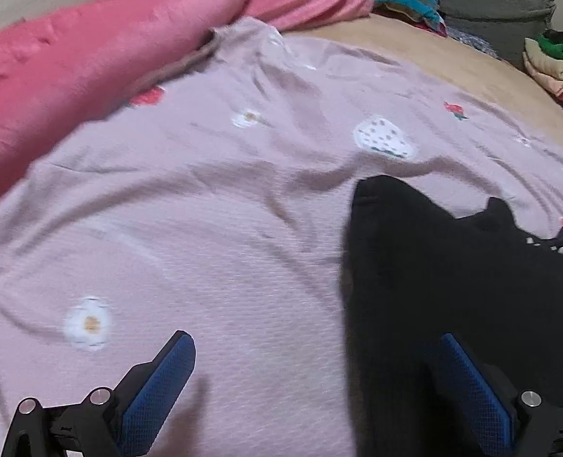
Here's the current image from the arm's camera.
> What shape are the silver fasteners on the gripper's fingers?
Round
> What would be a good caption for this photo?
A gripper reaches toward a black cloth lying on a patterned sheet.
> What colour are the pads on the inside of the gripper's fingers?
The pads on the gripper's fingers are blue.
> Depth estimate for the lilac flowered bedsheet @ x=217, y=216, please. Answer in m.
0.20
> Any idea how far point x=504, y=42 is from the lilac flowered bedsheet @ x=217, y=216 in m?
2.04
